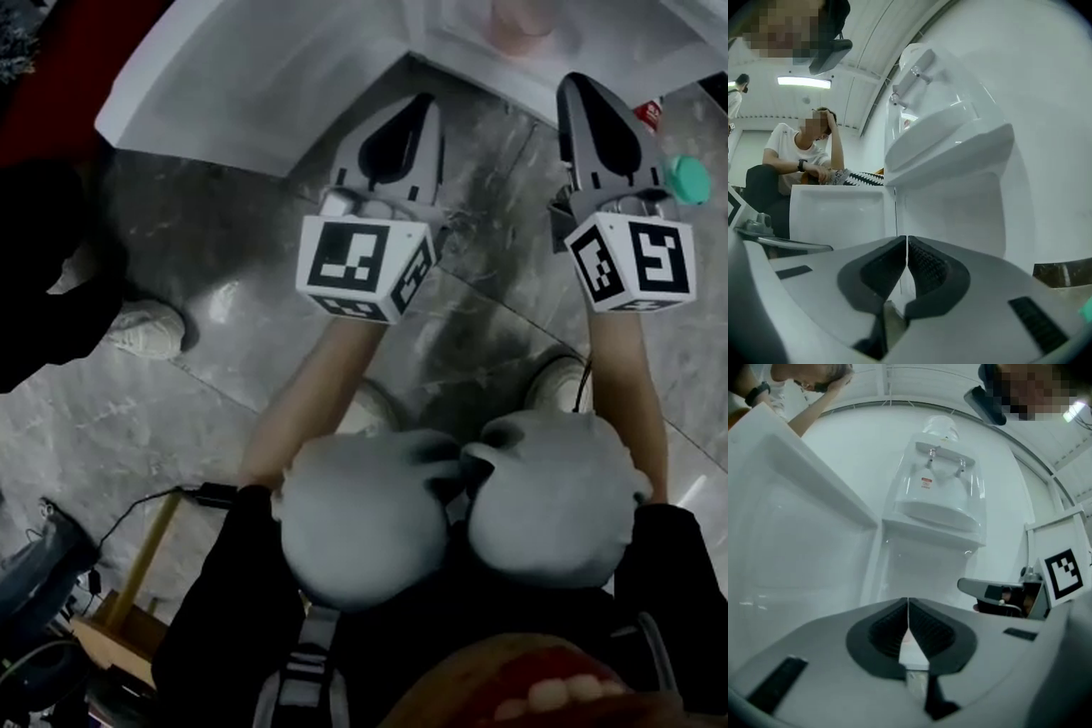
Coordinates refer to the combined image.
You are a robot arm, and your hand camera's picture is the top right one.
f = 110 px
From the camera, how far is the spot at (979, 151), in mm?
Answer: That's 124 mm.
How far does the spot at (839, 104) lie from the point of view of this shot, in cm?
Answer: Roughly 207.1 cm from the viewpoint.
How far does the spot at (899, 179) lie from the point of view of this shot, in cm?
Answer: It's roughly 24.3 cm from the lens.
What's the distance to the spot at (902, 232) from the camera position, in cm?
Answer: Roughly 27.6 cm.
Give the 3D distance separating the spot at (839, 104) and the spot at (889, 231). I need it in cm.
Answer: Around 326.9 cm.
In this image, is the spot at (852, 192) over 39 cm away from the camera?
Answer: Nope.
